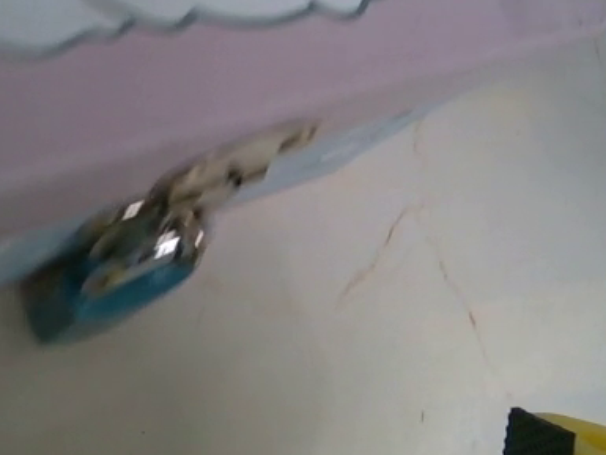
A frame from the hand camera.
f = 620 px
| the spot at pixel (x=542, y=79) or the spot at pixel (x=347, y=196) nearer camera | spot at pixel (x=347, y=196) |
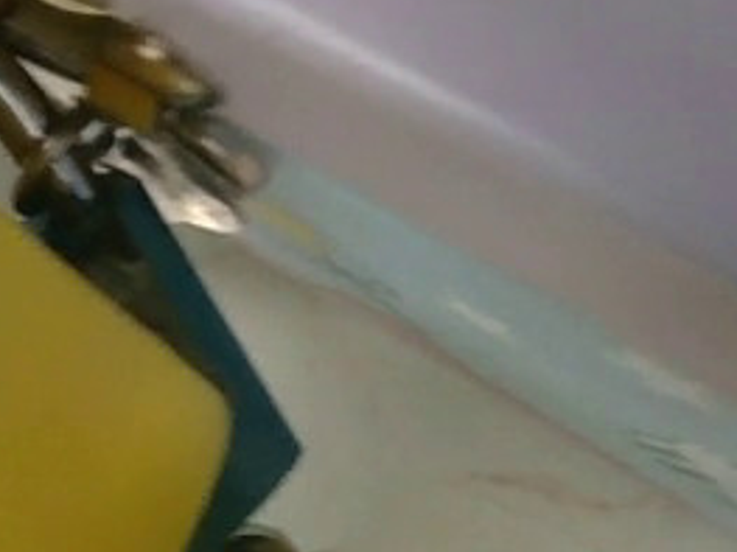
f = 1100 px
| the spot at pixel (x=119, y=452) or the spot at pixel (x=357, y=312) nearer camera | spot at pixel (x=119, y=452) |
